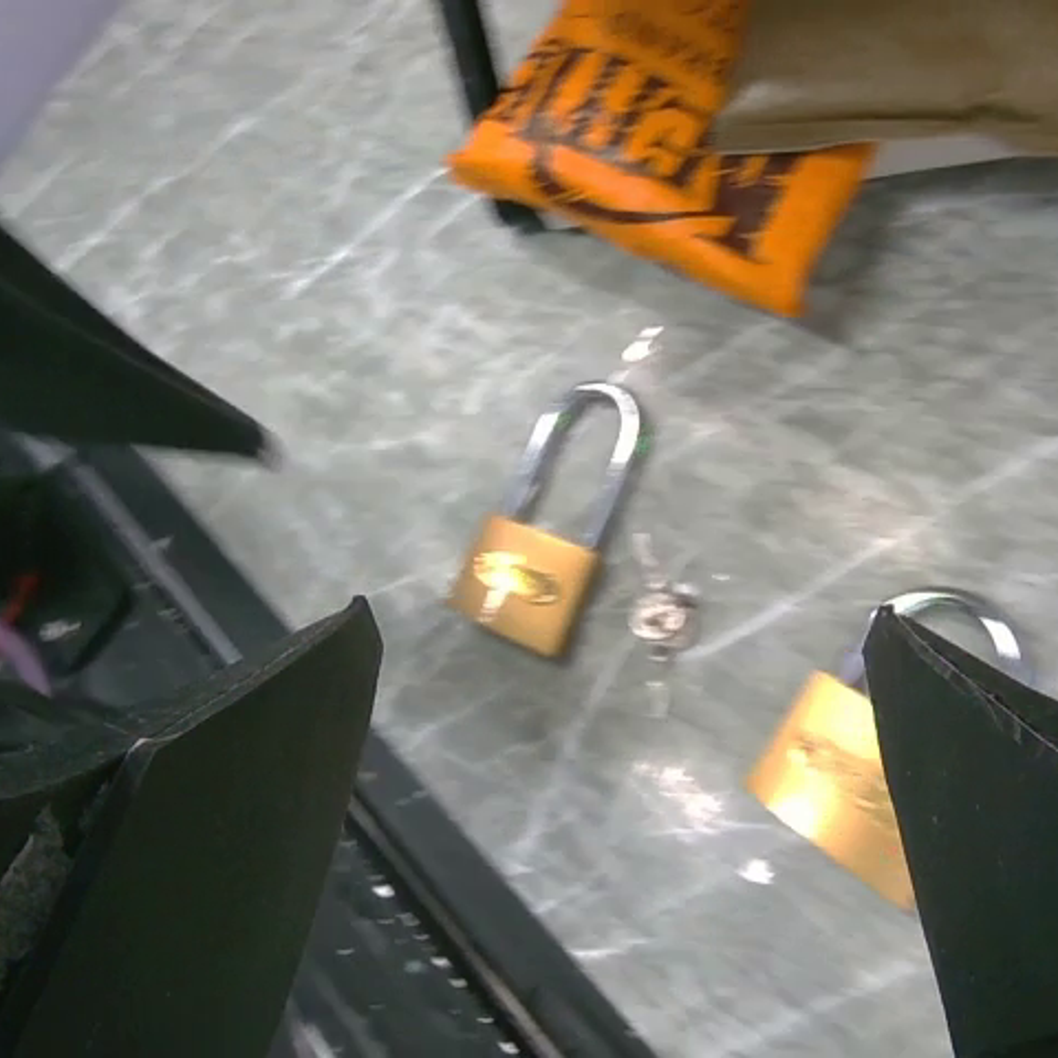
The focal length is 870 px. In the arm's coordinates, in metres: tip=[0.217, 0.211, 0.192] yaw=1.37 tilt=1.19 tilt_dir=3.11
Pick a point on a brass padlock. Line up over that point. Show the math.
Brass padlock: at (523, 583)
Where the gripper would land: (823, 703)
Gap right in the picture ≈ -0.118 m
Gap up in the picture ≈ 0.050 m
Picture right, in the arm's axes = (cos(yaw), sin(yaw)) = (cos(1.37), sin(1.37)) = (0.199, 0.980)
Picture up, in the arm's axes = (-sin(yaw), cos(yaw)) = (-0.980, 0.199)
Move = gap right * picture right + gap up * picture up = -0.118 * (0.199, 0.980) + 0.050 * (-0.980, 0.199) = (-0.072, -0.106) m
Goal = tip + move = (0.217, 0.211) + (-0.072, -0.106) = (0.145, 0.105) m
Distance to move = sqrt((-0.072)^2 + (-0.106)^2) = 0.128 m
Lined up to begin with (within 0.02 m)? 0.128 >= 0.02, so no
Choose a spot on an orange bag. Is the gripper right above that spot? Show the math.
Orange bag: at (596, 131)
Where the gripper would land: (823, 703)
Gap right in the picture ≈ -0.065 m
Gap up in the picture ≈ 0.212 m
Picture right, in the arm's axes = (cos(yaw), sin(yaw)) = (cos(1.37), sin(1.37)) = (0.199, 0.980)
Picture up, in the arm's axes = (-sin(yaw), cos(yaw)) = (-0.980, 0.199)
Move = gap right * picture right + gap up * picture up = -0.065 * (0.199, 0.980) + 0.212 * (-0.980, 0.199) = (-0.221, -0.022) m
Goal = tip + move = (0.217, 0.211) + (-0.221, -0.022) = (-0.004, 0.189) m
Distance to move = sqrt((-0.221)^2 + (-0.022)^2) = 0.222 m
Lined up (within 0.02 m)? 0.222 >= 0.02, so no
